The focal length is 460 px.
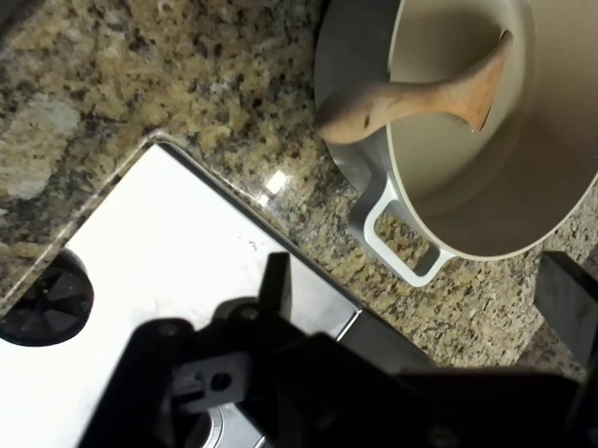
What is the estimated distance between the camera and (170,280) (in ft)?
1.634

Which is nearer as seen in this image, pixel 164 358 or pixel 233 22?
pixel 164 358

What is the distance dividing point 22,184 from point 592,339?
0.288m

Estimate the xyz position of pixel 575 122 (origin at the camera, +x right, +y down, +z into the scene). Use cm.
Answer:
(23.8, -8.7, 37.7)

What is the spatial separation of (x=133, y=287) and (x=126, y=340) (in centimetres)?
6.0

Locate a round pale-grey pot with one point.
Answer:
[535,180]

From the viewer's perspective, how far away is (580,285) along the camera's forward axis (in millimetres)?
128

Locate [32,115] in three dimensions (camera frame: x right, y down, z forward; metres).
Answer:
(-0.147, -0.060, 0.266)

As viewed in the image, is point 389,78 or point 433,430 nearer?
point 433,430

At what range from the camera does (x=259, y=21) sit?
308 millimetres

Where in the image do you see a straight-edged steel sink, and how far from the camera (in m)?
(161, 249), 0.483 m

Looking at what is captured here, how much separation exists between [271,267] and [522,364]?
0.545 m

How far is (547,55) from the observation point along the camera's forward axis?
1.279 ft

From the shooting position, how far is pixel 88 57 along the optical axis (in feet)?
0.886

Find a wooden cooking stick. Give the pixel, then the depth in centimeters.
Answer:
(423, 99), 24.0 centimeters

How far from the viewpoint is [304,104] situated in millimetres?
340

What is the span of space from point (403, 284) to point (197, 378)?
1.164 ft

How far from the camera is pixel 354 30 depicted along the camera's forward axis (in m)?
0.271

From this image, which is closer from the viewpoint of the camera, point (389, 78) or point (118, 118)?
point (389, 78)

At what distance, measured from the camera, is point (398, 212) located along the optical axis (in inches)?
11.51
